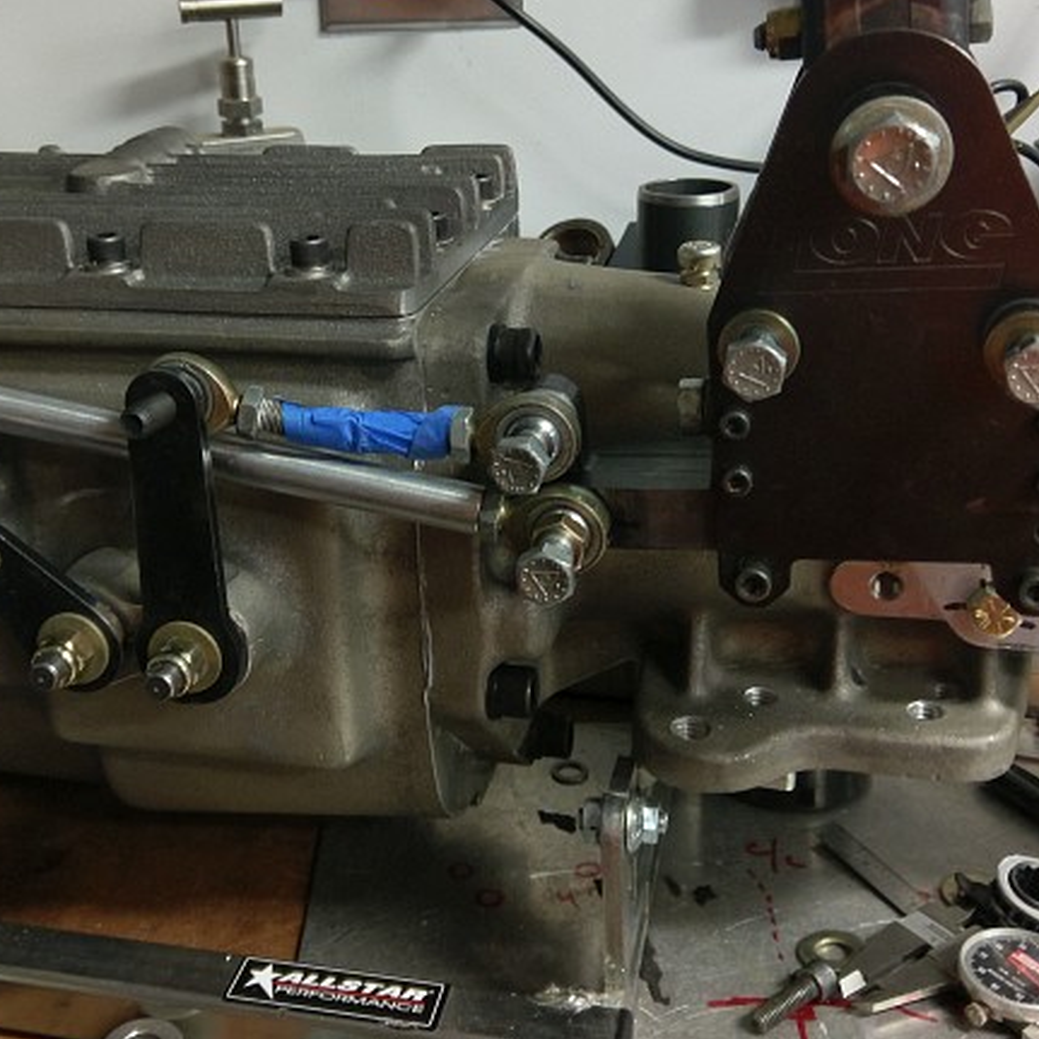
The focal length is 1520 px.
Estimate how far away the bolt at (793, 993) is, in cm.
42.9
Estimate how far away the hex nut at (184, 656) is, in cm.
46.0
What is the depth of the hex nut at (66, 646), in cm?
47.0
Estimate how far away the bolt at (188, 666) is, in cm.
46.0
